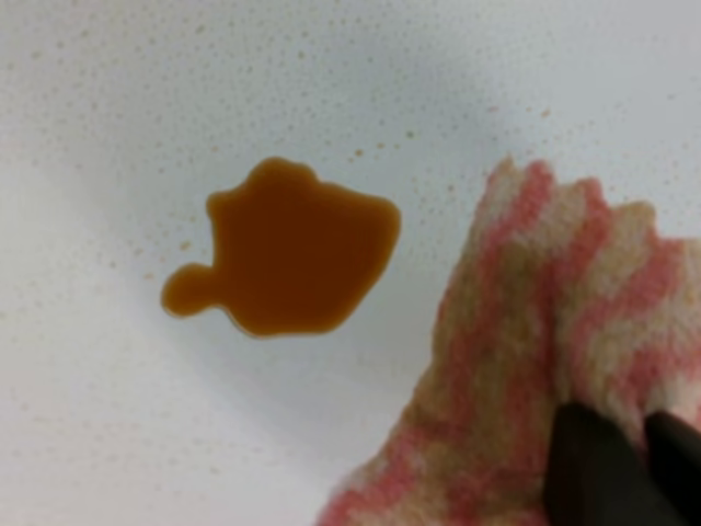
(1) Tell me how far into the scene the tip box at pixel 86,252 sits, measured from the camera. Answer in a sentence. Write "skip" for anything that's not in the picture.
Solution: skip
